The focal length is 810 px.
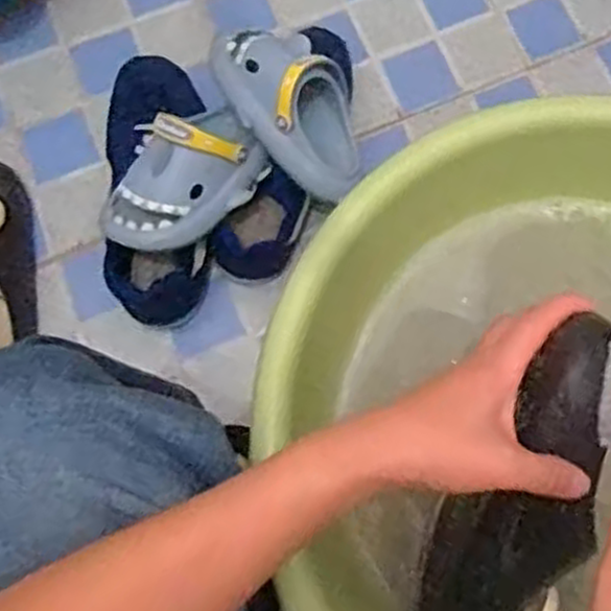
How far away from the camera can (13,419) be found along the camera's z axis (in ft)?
1.26

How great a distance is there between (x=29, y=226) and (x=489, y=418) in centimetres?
55.8

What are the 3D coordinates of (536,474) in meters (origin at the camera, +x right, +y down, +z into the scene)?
(0.113, 0.081, 0.400)

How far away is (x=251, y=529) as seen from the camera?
376mm

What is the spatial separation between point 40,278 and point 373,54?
0.41 meters

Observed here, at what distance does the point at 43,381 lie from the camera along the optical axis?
398mm

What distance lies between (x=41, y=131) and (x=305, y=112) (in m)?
0.33

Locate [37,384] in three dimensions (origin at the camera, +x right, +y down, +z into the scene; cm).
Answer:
(-11.9, 3.3, 39.5)

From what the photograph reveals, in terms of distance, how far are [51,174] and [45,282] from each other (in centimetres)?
12.5

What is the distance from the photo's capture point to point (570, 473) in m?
0.41

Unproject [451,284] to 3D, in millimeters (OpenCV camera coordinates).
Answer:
(111, -17, 605)

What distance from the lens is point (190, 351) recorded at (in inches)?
32.82

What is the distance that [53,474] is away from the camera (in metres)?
0.39

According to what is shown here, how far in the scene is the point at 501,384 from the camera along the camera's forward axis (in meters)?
0.41

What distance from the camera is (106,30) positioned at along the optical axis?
89.1 centimetres

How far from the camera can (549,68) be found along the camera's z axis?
0.84 metres

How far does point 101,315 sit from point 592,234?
47.8 cm

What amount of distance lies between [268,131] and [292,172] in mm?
45

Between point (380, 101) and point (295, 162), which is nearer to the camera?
point (295, 162)
